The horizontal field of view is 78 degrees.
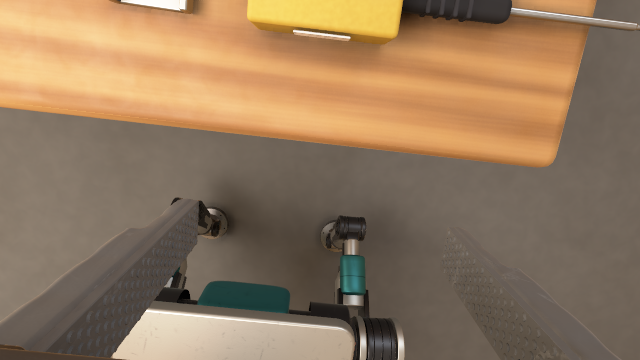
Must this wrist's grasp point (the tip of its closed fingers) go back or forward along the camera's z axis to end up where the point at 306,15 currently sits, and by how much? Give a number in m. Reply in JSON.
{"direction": "forward", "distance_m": 0.123}

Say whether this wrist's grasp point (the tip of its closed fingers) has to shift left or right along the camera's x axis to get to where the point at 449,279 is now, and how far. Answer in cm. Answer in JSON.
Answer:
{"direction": "right", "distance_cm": 6.3}

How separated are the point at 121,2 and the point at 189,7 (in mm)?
68

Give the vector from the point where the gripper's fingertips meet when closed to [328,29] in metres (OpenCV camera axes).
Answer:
(0.006, -0.157, 0.127)

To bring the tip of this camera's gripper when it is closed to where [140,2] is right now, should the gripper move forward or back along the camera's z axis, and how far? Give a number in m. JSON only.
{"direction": "forward", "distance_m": 0.169}

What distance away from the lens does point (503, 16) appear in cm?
36.7

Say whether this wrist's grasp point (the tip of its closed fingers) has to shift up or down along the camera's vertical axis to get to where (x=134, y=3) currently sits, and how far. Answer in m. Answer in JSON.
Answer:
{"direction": "up", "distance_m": 0.198}

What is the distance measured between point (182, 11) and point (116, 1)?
0.203 feet

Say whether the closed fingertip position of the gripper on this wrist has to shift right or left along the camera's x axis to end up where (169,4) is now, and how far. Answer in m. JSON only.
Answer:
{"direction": "left", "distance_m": 0.145}

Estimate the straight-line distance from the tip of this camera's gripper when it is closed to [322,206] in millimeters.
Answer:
981

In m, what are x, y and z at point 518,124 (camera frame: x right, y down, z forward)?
(0.208, -0.058, 0.412)

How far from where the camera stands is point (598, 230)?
1211 mm

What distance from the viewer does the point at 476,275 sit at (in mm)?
166

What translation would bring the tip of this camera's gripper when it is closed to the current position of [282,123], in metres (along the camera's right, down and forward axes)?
(-0.040, -0.088, 0.204)

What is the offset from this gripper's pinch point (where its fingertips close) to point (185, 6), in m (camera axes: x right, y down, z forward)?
(-0.125, -0.189, 0.156)

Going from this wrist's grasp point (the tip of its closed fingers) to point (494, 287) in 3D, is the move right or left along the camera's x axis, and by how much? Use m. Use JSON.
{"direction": "right", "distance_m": 0.065}

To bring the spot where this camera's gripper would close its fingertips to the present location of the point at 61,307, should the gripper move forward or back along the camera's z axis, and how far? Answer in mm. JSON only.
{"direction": "back", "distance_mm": 105}

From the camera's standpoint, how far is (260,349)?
576 millimetres

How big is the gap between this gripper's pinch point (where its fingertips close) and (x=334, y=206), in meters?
0.982
